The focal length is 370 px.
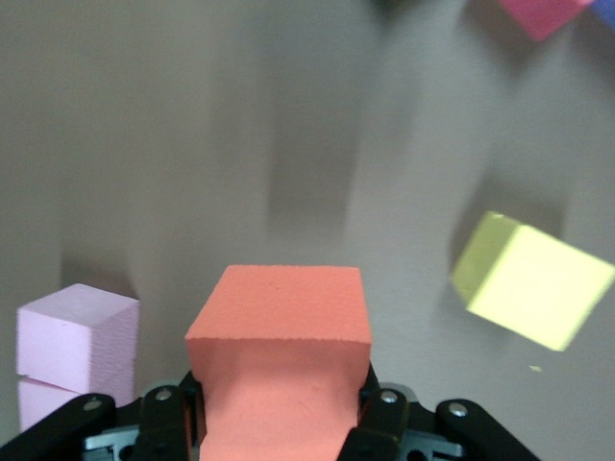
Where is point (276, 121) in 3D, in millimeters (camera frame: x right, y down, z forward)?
(-26, -86, 283)

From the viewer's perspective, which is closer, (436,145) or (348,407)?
(348,407)

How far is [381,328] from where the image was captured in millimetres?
302

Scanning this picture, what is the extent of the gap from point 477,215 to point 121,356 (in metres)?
0.32

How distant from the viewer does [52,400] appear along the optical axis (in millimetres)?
296

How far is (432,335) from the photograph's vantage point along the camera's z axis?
29.7 centimetres

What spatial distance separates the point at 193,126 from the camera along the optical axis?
293 mm

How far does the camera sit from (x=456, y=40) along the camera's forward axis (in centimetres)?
25.3

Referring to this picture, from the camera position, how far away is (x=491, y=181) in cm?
26.8

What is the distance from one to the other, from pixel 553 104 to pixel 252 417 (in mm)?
271

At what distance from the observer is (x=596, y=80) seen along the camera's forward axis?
246 millimetres

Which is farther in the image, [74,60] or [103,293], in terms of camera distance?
[103,293]

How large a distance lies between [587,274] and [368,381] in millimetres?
160

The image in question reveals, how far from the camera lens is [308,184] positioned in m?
0.29

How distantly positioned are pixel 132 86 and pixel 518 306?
31.8cm

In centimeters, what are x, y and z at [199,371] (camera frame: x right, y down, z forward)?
(-3.6, 4.4, 12.0)

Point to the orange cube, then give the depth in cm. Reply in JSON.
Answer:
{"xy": [280, 369], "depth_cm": 11.8}

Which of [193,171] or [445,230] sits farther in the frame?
[193,171]
